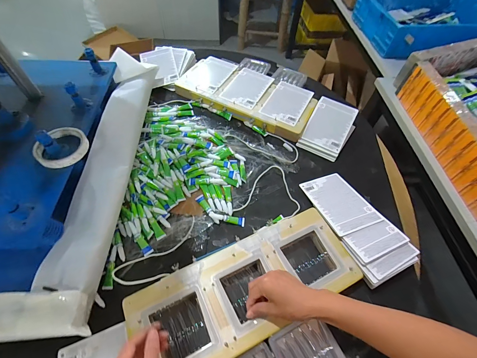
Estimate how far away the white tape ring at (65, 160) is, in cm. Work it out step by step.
Endpoints: (32, 148), (88, 147)
Real size ≈ 10.8 cm
Size in the image = √((88 − 32)² + (148 − 147)²) = 56 px
Focal length ≈ 250 px
Depth = focal length × real size / size in the image = 250 × 10.8 / 56 = 48.2 cm
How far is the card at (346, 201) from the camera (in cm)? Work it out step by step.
Endpoints: (299, 185), (384, 218)
Real size ≈ 21.7 cm
Size in the image = √((384 − 299)² + (218 − 185)²) = 91 px
Depth = focal length × real size / size in the image = 250 × 21.7 / 91 = 59.6 cm
